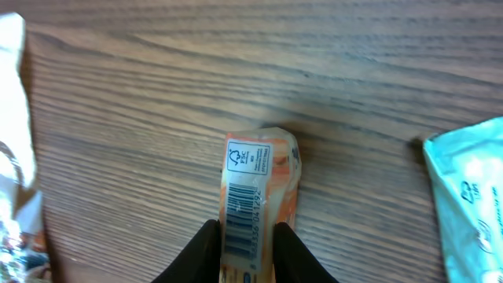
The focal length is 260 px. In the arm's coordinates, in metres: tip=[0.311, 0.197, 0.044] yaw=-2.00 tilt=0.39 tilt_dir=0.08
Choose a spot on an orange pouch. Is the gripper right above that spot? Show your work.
Orange pouch: pixel (261, 171)
Spot straight below the gripper: (248, 234)
Gap right in the image ≈ 0.004 m
Gap up in the image ≈ 0.024 m
Image right, in the arm's axes = (cos(yaw), sin(yaw)) = (cos(-2.00), sin(-2.00)) = (-0.416, -0.909)
Image up, in the arm's axes = (-sin(yaw), cos(yaw)) = (0.909, -0.416)
Move = gap right · image right + gap up · image up = 0.004 · (-0.416, -0.909) + 0.024 · (0.909, -0.416) = (0.020, -0.014) m
Target = tip + move = (0.311, 0.197) + (0.020, -0.014) = (0.331, 0.183) m
Length of the move = √(0.020² + (-0.014)²) = 0.024 m
Lined up (within 0.02 m)? 0.024 ≥ 0.02, so no
